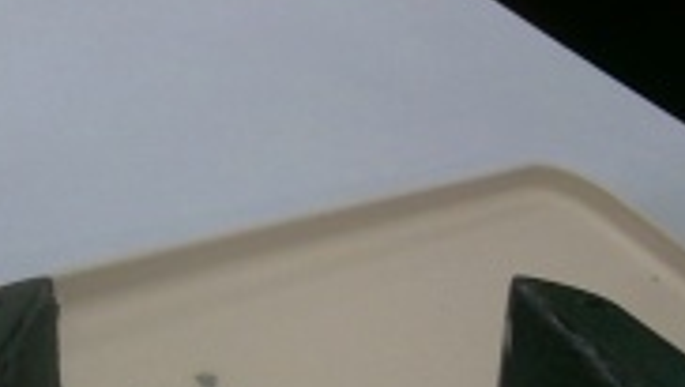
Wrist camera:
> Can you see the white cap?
No
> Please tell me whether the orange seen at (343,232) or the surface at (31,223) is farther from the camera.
Can't see any orange
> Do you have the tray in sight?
Yes
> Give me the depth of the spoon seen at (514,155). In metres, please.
Not in frame
